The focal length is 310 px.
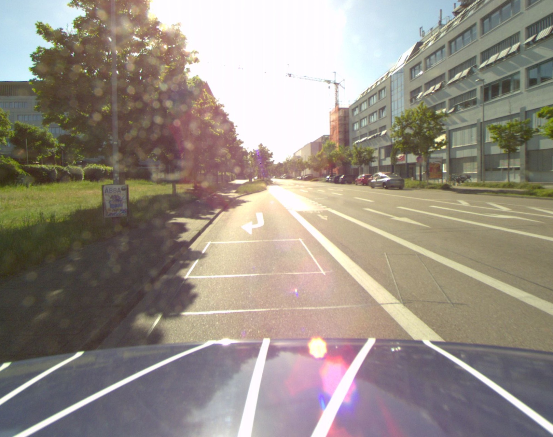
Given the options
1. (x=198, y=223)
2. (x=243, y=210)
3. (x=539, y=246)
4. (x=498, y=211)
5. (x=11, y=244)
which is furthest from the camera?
(x=243, y=210)

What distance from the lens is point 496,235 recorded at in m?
7.81

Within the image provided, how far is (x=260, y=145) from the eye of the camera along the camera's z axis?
61.6m

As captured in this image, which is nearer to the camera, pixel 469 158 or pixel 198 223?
pixel 198 223

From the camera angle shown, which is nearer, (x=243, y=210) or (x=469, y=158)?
(x=243, y=210)

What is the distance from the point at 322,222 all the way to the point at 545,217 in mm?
7298

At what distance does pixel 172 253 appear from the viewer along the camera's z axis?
21.2 feet

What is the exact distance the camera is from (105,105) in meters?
9.36

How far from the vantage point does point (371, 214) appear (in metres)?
12.4

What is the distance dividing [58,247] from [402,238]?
25.2ft

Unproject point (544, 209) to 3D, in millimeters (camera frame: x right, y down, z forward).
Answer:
(10754, -432, 12900)

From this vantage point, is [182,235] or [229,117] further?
[229,117]

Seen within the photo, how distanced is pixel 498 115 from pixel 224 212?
30.3 meters

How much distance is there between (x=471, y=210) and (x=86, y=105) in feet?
47.4

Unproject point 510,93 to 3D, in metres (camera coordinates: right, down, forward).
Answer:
(21.97, -11.74, 28.76)

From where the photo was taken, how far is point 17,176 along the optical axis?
1047 inches

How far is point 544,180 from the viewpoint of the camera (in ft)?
87.4

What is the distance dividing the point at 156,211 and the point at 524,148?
31406 millimetres

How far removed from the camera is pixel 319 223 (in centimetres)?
1044

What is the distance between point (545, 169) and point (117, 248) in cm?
3279

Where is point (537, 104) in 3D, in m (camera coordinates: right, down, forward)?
(21.95, -9.67, 25.98)

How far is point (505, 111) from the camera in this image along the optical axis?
96.4ft

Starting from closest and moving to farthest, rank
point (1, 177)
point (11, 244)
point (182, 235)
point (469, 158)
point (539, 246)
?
point (11, 244)
point (539, 246)
point (182, 235)
point (1, 177)
point (469, 158)
